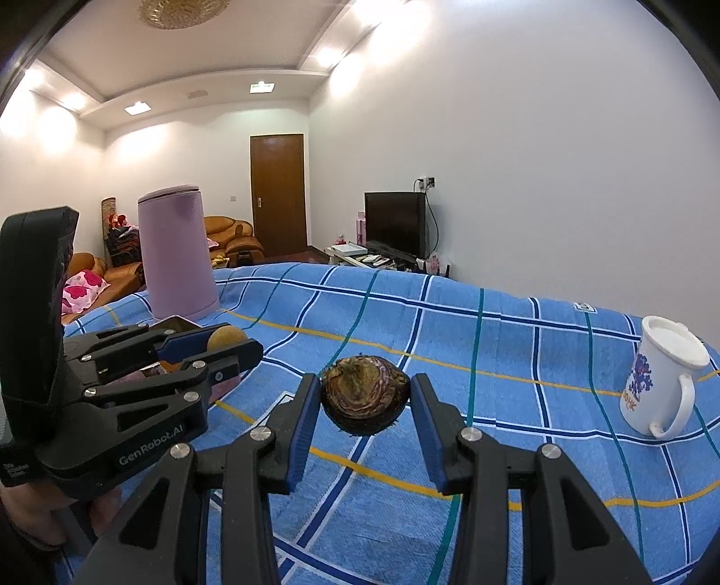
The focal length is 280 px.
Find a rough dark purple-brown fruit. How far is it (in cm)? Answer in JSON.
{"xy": [366, 393], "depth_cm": 11.4}
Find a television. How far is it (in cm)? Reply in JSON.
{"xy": [396, 228], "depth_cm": 194.7}
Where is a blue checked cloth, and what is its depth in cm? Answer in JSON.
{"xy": [536, 370], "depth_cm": 26.8}
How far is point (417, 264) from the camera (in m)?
1.70
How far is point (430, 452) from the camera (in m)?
0.08
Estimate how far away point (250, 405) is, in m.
0.24
